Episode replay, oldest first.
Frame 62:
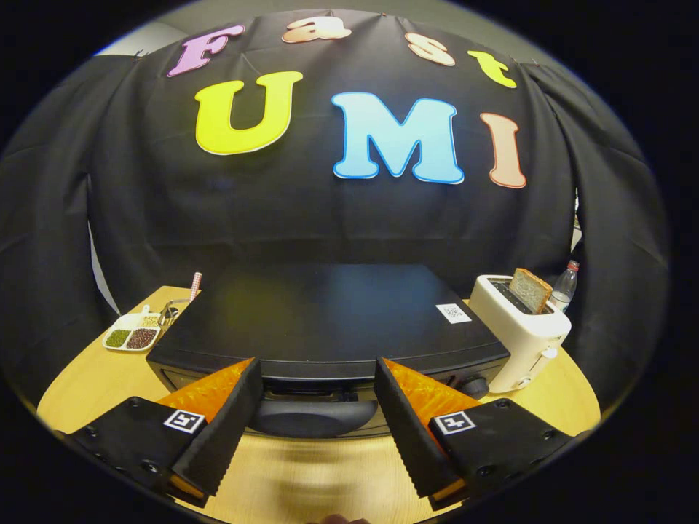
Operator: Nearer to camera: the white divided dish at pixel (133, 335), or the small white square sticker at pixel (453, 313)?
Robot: small white square sticker
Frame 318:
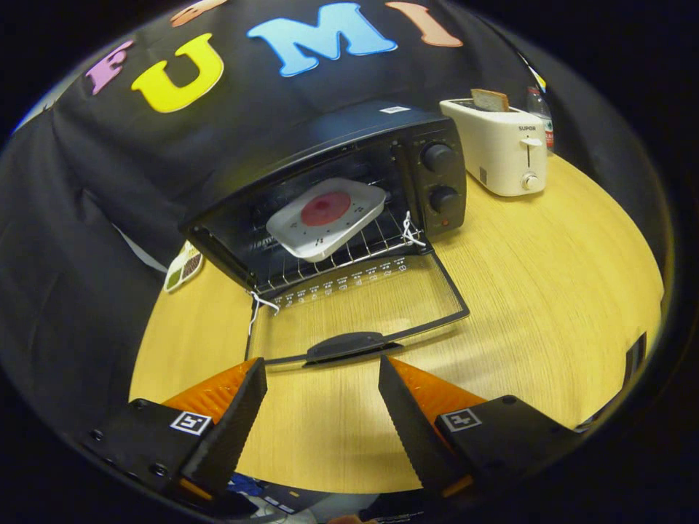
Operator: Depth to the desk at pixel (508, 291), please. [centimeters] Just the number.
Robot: 22.7
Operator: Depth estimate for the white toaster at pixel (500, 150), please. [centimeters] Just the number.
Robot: 25.4
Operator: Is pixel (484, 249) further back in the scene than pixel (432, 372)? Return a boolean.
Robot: True
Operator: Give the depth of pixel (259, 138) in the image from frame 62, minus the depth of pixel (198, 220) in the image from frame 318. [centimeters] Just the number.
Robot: 25.9
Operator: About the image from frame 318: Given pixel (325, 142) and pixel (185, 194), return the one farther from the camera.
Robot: pixel (185, 194)
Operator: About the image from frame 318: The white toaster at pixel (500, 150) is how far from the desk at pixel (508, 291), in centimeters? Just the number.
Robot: 23.5
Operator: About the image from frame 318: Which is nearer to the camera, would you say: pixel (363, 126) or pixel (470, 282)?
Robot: pixel (363, 126)
